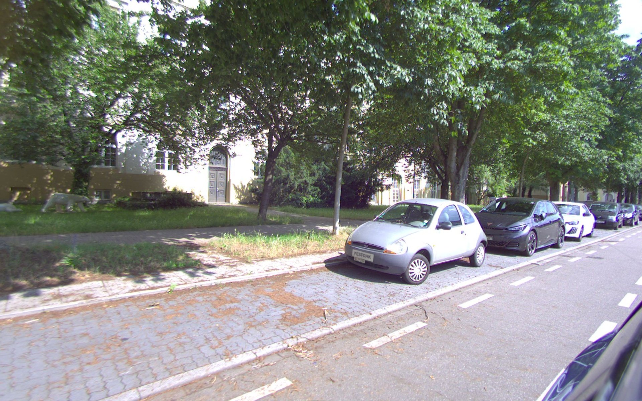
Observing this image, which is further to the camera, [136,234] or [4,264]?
[136,234]

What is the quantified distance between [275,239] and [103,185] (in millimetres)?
18501

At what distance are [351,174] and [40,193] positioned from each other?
20743 mm

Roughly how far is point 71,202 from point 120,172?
7.62 m

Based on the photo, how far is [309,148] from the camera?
54.5 ft

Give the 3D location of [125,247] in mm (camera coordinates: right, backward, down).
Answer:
(-3767, -6527, 960)

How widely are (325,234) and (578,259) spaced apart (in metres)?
6.62

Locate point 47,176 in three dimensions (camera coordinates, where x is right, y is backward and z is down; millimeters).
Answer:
(-16128, -19906, -1145)

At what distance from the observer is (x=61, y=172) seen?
66.7 ft

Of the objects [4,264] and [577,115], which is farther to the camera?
[577,115]

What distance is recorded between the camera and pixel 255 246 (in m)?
7.80

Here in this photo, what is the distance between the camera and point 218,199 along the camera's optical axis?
1081 inches

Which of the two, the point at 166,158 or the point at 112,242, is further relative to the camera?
the point at 166,158

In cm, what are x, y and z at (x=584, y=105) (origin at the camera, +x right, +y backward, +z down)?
(1411, -1749, -462)

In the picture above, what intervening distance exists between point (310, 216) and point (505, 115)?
1093 cm

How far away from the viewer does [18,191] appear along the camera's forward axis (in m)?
19.3

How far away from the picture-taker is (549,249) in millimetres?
10127

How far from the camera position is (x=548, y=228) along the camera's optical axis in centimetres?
957

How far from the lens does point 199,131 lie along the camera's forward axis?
1754 cm

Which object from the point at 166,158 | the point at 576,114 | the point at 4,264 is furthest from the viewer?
the point at 166,158

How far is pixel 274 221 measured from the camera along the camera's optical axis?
12.9m

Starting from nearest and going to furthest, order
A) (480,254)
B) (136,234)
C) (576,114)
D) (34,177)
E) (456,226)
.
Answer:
(456,226) → (480,254) → (136,234) → (576,114) → (34,177)

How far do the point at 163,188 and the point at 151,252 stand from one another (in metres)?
16.4
